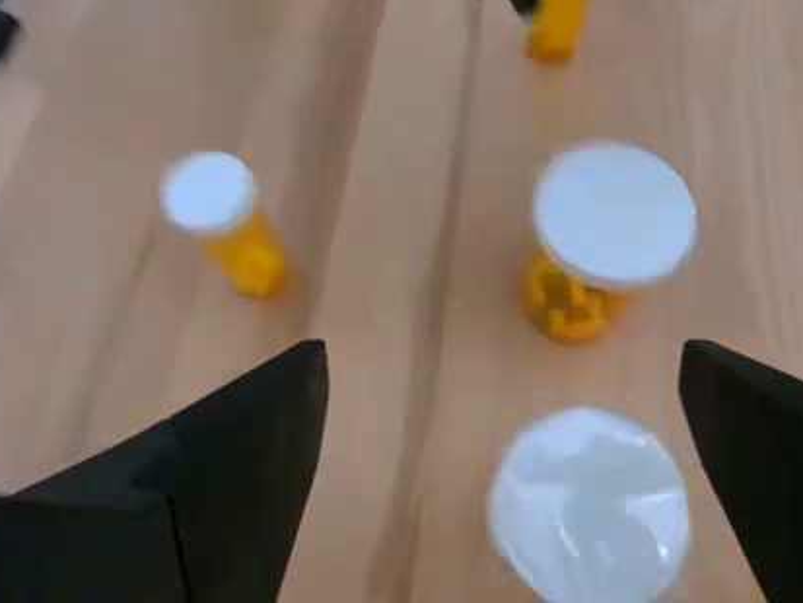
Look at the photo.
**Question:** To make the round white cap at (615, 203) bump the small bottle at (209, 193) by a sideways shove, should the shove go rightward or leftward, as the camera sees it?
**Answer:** leftward

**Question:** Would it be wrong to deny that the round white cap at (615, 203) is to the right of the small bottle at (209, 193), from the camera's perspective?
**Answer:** yes

